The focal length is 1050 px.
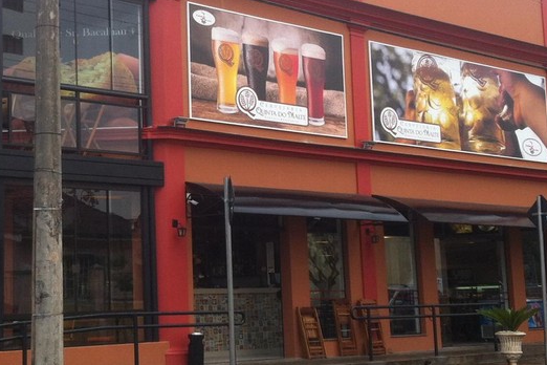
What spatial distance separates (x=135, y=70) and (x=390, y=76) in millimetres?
6843

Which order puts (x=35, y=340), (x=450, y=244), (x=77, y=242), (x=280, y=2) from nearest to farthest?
(x=35, y=340)
(x=77, y=242)
(x=280, y=2)
(x=450, y=244)

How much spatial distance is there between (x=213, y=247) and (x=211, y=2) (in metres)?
4.66

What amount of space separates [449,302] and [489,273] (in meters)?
1.53

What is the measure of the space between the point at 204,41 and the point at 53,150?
6.93 m

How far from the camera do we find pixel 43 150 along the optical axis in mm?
13125

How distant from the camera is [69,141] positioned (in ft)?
58.1

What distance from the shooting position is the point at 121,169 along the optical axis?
18.0 meters

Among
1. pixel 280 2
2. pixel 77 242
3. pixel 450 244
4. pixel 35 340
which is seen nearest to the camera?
pixel 35 340

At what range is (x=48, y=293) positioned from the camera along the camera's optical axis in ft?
42.6

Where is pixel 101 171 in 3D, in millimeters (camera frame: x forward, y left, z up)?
(17792, 2959, 188)

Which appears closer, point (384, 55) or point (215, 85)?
point (215, 85)

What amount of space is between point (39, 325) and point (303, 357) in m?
8.32

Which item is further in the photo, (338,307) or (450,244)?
(450,244)

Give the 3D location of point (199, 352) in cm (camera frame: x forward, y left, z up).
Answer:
(1801, 128, -292)

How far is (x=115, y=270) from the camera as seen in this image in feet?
59.0

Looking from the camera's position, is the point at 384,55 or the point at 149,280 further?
the point at 384,55

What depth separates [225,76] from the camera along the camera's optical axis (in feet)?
65.1

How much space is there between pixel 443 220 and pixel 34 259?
11.3m

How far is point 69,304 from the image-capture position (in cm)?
1735

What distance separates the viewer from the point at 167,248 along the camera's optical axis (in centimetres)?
1852

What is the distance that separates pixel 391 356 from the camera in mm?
21230

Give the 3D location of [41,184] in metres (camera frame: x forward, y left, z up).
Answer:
(13.18, 2.96, -0.02)
